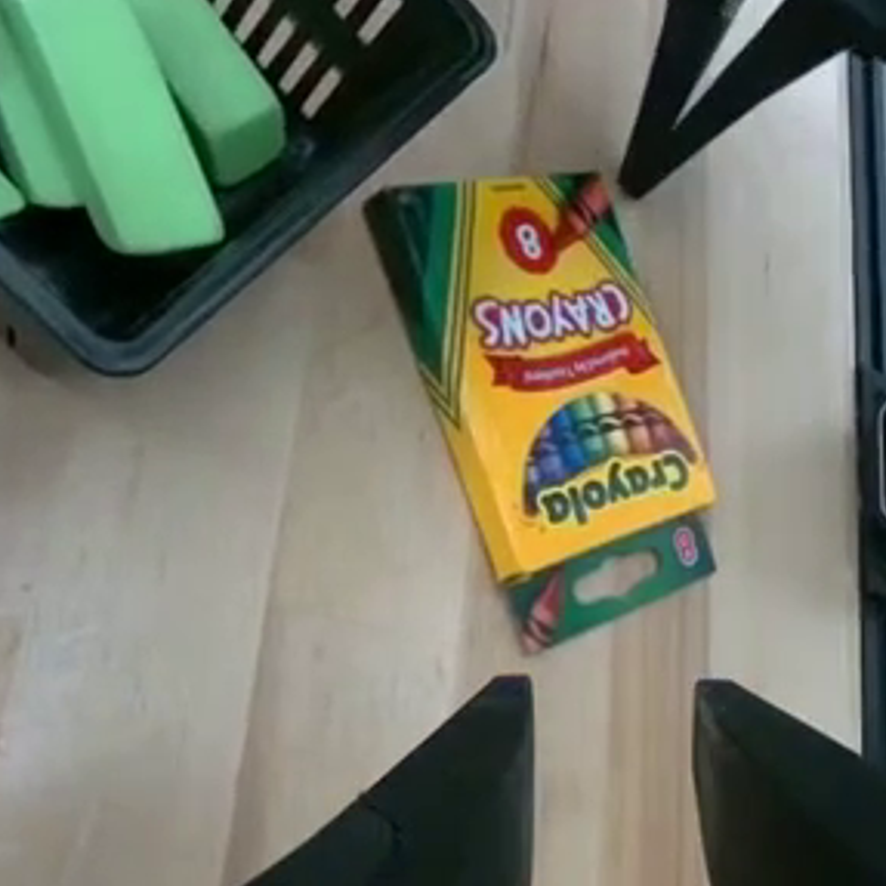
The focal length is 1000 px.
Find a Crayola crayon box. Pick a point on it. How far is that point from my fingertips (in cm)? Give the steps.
Where the fingertips would meet: at (616, 718), depth ≈ 11.0 cm
Crayola crayon box: at (554, 390), depth ≈ 24.7 cm
Ahead = object depth - fingertip depth = 24.7 - 11.0 = 13.7 cm
Right of the fingertips ≈ -0.3 cm
Down from the fingertips ≈ -5.7 cm
Total distance = √(ahead² + right² + down²) = √(13.7² + (-0.3)² + (-5.7)²) = 14.8 cm
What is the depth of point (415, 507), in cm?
23.0
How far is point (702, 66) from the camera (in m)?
0.267
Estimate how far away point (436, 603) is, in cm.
22.8
